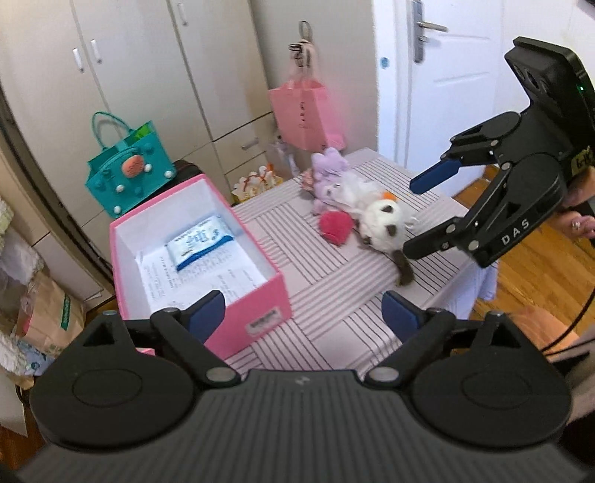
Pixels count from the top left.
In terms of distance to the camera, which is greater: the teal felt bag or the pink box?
teal felt bag

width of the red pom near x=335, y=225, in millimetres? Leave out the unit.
58

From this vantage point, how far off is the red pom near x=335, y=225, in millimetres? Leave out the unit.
463

